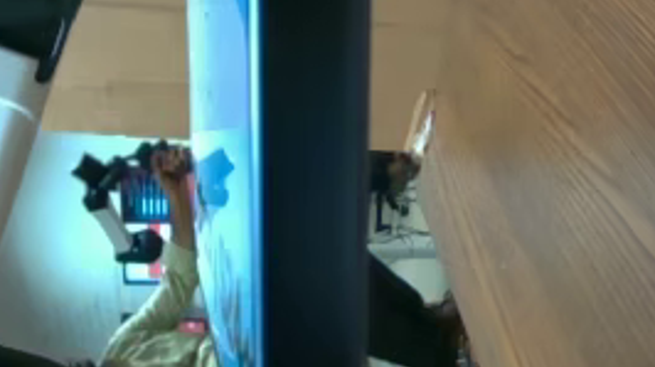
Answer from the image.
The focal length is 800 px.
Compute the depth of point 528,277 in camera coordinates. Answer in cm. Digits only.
64.1
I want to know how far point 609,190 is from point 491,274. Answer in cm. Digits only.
20.9
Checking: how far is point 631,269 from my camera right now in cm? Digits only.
49.5
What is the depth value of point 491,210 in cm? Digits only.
72.5
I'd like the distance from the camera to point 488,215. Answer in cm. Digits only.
73.1
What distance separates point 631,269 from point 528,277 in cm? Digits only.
14.9
